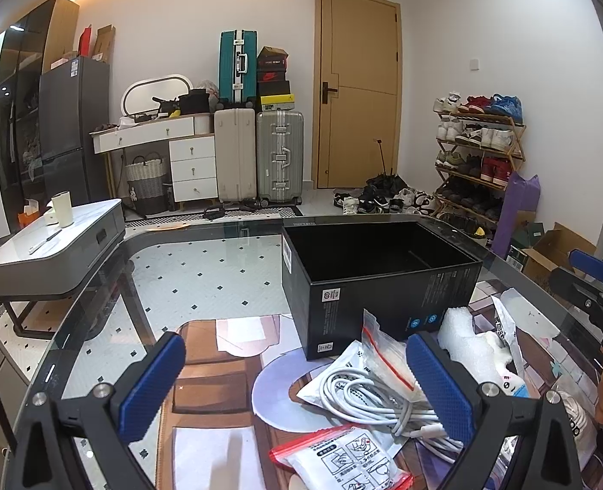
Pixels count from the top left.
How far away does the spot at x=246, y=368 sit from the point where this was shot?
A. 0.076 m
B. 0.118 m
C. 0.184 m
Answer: C. 0.184 m
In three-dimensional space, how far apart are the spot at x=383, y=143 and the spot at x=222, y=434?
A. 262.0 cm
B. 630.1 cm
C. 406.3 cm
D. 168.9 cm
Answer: A. 262.0 cm
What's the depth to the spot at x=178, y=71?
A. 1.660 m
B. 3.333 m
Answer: A. 1.660 m
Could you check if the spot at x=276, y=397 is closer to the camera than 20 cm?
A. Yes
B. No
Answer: A. Yes
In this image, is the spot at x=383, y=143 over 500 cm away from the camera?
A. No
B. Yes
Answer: A. No
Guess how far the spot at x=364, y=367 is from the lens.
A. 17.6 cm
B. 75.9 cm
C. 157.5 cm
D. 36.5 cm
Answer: A. 17.6 cm
